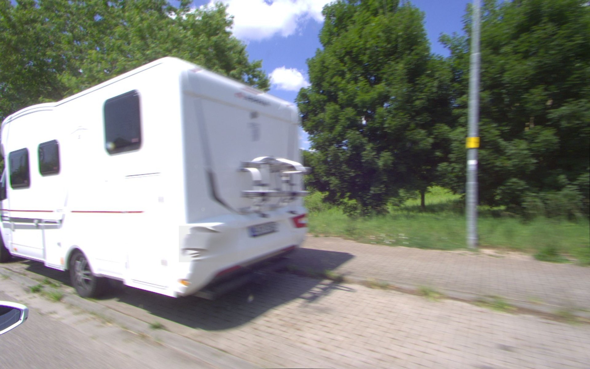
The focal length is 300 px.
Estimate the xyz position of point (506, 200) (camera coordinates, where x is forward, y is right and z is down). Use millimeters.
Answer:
(10255, 7179, 329)

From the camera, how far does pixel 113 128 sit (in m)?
3.66

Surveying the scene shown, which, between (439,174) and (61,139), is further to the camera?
(439,174)

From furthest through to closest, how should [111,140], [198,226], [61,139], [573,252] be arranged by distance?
[573,252]
[61,139]
[111,140]
[198,226]

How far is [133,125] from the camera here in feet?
11.0

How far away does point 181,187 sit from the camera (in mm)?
2944

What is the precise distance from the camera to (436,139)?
11.6 metres

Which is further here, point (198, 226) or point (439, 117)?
point (439, 117)

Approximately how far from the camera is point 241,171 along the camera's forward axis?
3.64 meters

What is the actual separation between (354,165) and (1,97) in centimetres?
1267

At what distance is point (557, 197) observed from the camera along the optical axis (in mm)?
8979

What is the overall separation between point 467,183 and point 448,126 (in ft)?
8.15

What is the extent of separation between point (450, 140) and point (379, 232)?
621 centimetres

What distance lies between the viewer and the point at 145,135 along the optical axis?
3191mm

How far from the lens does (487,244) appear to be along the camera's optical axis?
613 centimetres

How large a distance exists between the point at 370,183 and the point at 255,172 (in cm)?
1119

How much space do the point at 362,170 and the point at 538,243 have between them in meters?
8.66

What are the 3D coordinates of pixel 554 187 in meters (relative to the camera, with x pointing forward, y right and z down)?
(9.74, 8.36, -0.09)

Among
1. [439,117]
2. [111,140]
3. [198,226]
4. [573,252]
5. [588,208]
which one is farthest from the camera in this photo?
[439,117]

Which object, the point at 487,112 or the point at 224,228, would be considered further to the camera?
the point at 487,112

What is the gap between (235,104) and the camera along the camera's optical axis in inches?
141

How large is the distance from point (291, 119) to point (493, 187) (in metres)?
9.70

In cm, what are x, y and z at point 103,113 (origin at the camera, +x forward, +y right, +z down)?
(366, -233, -90)
